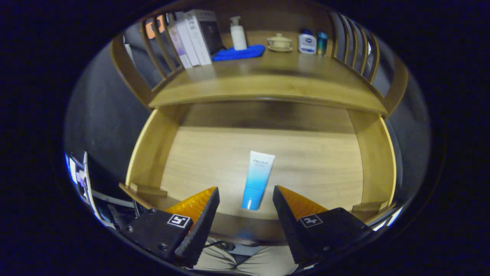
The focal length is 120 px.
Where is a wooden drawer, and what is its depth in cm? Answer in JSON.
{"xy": [152, 153], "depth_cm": 21.2}
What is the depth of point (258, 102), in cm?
31.8
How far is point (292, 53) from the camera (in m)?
0.29
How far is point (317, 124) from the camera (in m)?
0.26
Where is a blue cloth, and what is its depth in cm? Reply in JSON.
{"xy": [239, 53], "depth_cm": 26.1}
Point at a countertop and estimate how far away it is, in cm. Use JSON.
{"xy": [268, 82], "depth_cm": 17.9}
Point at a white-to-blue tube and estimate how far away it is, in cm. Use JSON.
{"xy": [258, 180], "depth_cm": 20.2}
